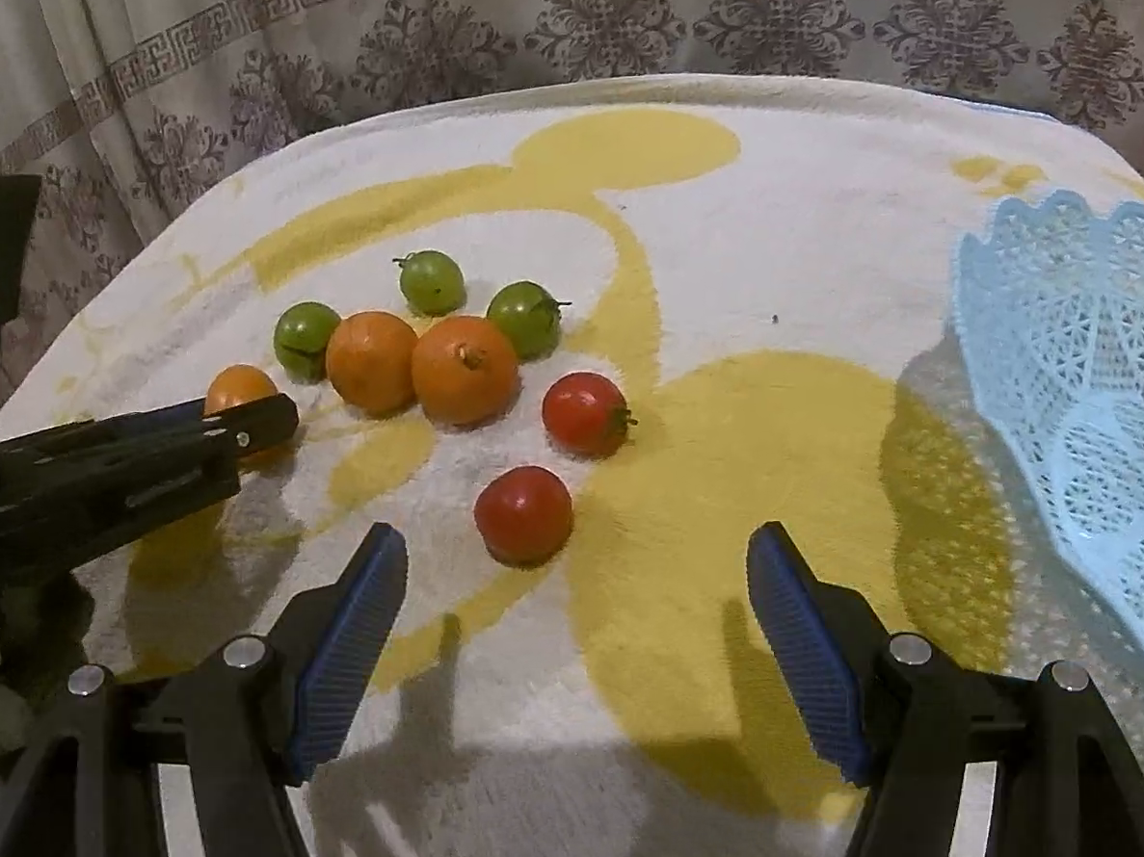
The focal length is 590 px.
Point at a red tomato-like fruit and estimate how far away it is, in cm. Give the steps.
Location: (521, 513)
Edges: (504, 473), (547, 559)
Apparent size = √((547 - 504)² + (559 - 473)²) = 96 px
Real size ≈ 2.8 cm
Depth = focal length × real size / apparent size = 590 × 2.8 / 96 = 17.2 cm
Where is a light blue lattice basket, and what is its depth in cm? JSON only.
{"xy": [1068, 304], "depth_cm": 16.5}
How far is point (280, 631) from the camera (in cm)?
8.0
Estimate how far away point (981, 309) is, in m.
0.146
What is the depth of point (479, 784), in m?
0.127
